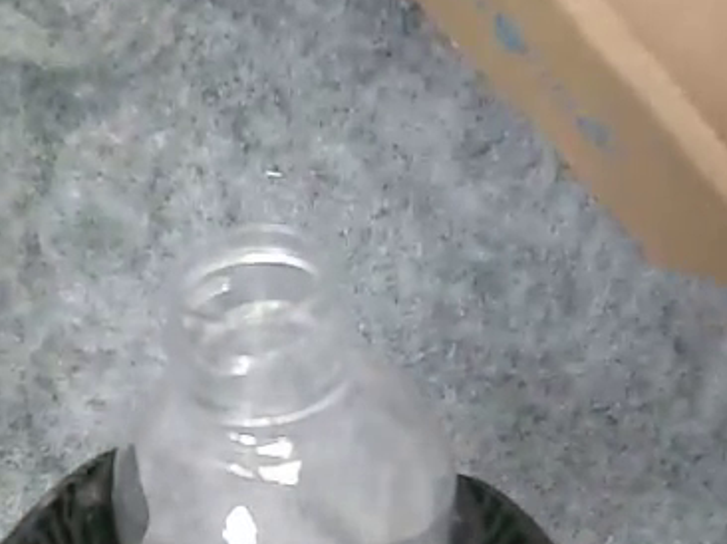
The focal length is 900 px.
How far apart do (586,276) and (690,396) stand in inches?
1.44

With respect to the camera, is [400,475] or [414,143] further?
[414,143]

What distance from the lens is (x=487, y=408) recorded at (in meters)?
0.201

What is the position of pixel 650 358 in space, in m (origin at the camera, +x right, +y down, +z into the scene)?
(0.064, 0.019, 0.205)

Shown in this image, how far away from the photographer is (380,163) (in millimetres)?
194

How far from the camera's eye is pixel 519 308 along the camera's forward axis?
0.657 ft

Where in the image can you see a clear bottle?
(259, 392)

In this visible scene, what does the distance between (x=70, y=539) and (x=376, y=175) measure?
10.7 centimetres

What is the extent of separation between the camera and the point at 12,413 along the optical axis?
0.186 meters

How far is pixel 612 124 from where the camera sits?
165 millimetres

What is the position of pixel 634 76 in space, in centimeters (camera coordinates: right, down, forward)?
(4.3, -3.1, 14.9)

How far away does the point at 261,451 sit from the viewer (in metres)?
0.122

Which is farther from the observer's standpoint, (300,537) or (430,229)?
(430,229)

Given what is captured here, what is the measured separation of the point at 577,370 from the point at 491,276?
29 mm

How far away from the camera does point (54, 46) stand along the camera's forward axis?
0.183 metres

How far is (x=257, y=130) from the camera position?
18.9 cm

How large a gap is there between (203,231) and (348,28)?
51mm

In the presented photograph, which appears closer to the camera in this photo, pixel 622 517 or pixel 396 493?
pixel 396 493
